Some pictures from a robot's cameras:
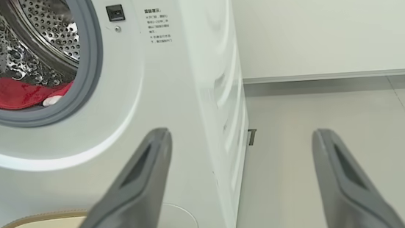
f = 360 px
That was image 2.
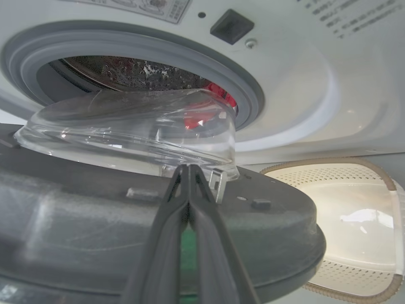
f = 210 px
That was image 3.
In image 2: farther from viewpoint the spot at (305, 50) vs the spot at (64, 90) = the spot at (305, 50)
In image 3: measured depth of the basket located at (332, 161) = 387 millimetres
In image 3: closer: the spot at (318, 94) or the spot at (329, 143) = the spot at (318, 94)
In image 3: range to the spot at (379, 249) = 410 millimetres
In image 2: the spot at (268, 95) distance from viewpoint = 1254 millimetres
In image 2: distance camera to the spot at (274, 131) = 1052 millimetres
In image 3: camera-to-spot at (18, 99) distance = 298 millimetres
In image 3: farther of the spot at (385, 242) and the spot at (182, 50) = the spot at (385, 242)
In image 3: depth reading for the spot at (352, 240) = 453 millimetres
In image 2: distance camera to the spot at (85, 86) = 558 millimetres
